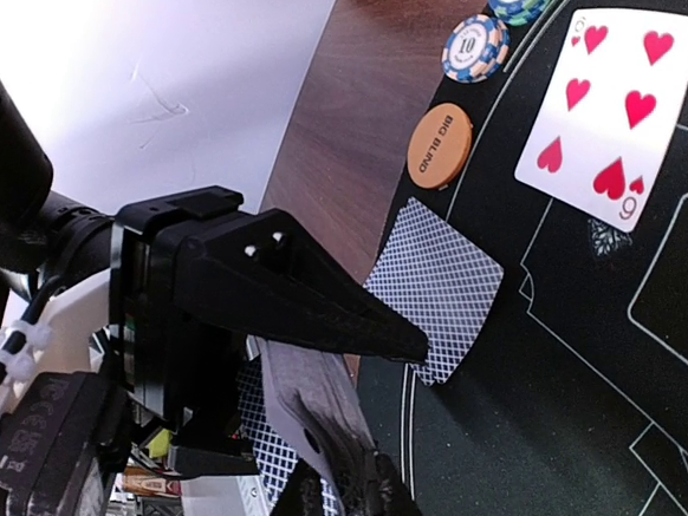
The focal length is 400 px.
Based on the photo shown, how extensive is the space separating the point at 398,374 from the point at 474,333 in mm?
57

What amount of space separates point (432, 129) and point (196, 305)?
0.162 meters

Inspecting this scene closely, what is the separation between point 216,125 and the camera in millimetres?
501

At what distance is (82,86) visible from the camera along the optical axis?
0.410 m

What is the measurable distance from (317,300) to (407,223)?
0.113 meters

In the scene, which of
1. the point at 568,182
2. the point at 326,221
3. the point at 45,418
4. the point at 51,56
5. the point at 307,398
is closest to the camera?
the point at 45,418

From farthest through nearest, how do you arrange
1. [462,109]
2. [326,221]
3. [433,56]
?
[326,221] > [433,56] > [462,109]

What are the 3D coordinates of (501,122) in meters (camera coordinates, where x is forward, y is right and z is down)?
(0.171, 0.074, -0.063)

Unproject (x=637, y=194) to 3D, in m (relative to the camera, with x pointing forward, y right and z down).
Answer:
(0.109, 0.098, -0.021)

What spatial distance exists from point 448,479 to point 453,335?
0.067 metres

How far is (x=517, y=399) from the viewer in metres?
0.139

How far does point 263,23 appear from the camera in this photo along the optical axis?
0.446m

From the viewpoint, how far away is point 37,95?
0.388 m

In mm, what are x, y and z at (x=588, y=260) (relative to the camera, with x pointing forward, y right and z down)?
(124, 86, 1)

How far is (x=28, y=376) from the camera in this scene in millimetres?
73

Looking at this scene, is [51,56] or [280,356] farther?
[51,56]

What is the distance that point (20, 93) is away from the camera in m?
0.377

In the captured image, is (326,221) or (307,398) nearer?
(307,398)

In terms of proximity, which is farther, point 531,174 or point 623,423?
point 531,174

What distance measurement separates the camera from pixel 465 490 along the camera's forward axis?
0.148 m

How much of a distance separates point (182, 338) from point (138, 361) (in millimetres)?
18

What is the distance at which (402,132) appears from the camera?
0.248 metres

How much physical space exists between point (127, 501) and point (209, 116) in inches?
122.98
